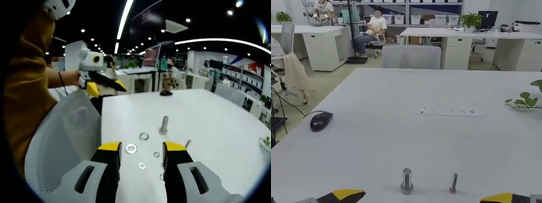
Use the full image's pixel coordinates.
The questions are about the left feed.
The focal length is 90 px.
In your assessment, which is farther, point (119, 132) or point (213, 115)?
point (213, 115)

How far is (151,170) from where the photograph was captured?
0.18 metres

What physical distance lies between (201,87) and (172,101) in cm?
247.8

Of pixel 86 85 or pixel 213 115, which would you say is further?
pixel 213 115

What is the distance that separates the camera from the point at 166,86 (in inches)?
86.47

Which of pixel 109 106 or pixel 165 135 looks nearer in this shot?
pixel 165 135

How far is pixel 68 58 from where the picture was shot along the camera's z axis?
7.906 ft

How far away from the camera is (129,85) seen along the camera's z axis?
6.911ft

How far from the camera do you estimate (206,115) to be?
0.41 meters

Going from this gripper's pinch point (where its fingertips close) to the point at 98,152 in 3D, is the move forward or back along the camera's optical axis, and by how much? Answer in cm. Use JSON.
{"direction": "back", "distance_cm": 5.0}

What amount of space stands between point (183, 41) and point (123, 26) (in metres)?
2.58

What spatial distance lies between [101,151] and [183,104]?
0.56 m

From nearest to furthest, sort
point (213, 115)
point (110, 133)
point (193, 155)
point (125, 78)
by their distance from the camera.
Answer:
point (193, 155), point (110, 133), point (213, 115), point (125, 78)

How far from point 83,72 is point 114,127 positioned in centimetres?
23.6

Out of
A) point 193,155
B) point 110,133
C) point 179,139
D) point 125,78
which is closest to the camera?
point 193,155

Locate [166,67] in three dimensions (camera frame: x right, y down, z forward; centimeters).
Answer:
(68.4, -86.9, 201.0)

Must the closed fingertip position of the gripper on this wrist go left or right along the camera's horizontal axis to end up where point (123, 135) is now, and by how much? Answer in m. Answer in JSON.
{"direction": "left", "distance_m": 0.058}

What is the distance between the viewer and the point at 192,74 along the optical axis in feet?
8.85

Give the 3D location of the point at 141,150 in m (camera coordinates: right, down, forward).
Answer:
(0.009, 0.144, 0.242)

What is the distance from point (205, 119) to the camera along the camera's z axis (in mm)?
366

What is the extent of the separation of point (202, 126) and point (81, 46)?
4.19m

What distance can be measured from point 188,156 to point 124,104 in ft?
1.59

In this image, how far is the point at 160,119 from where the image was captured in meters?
0.39

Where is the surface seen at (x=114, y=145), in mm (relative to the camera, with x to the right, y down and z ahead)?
(-29, 51, 97)

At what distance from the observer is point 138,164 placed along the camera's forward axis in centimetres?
19.9

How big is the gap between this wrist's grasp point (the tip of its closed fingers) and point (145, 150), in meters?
0.14

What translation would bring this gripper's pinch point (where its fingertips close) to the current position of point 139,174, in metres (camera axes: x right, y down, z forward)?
(-0.002, 0.115, 0.044)
